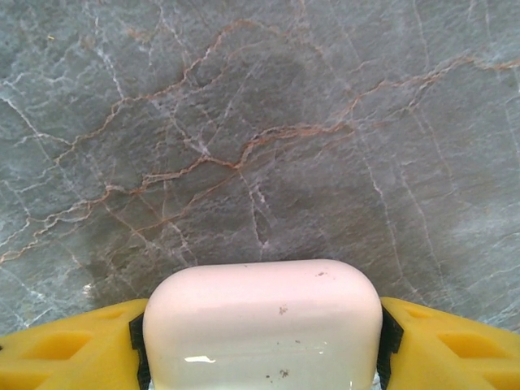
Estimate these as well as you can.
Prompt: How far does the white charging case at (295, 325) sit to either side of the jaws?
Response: 0.3 inches right

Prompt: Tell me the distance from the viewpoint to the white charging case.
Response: 2.8 inches

